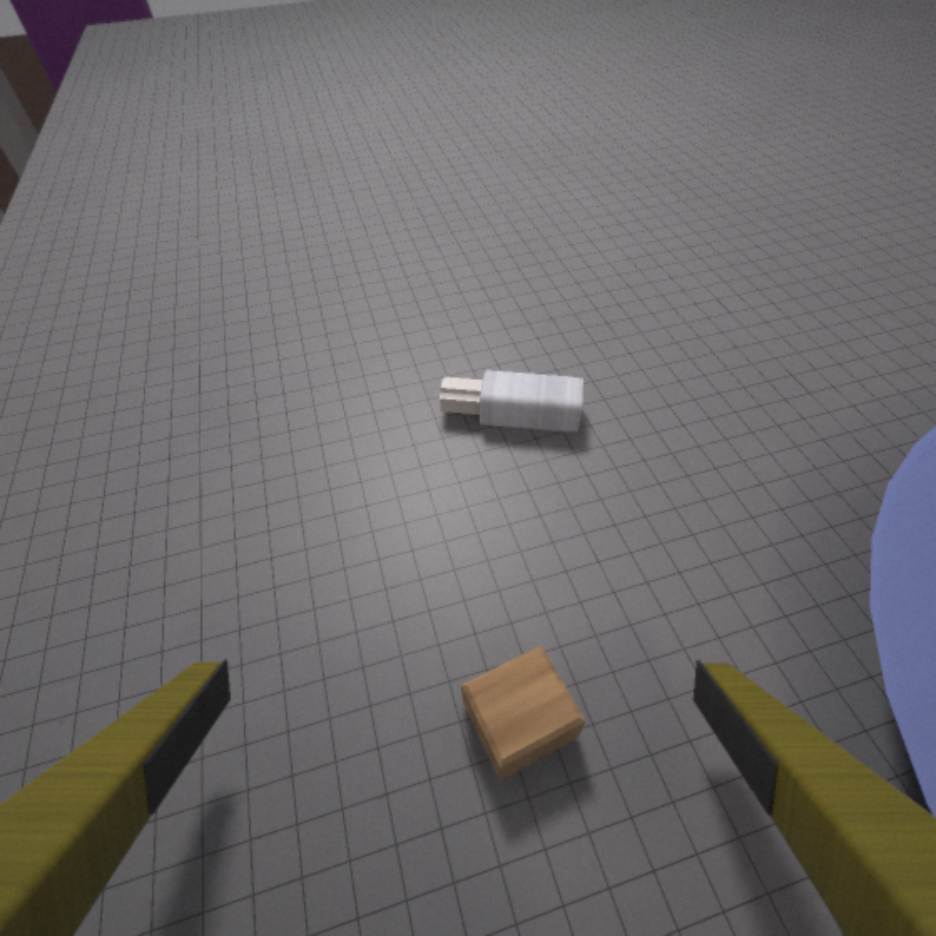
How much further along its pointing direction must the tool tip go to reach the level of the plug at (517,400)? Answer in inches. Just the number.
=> 3.1
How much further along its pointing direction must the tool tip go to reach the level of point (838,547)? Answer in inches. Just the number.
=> 1.8
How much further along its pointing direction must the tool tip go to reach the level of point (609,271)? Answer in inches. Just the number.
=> 6.5
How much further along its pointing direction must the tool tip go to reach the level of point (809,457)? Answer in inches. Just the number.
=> 2.9
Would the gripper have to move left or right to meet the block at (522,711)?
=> right
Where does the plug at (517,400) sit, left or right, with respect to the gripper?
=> right
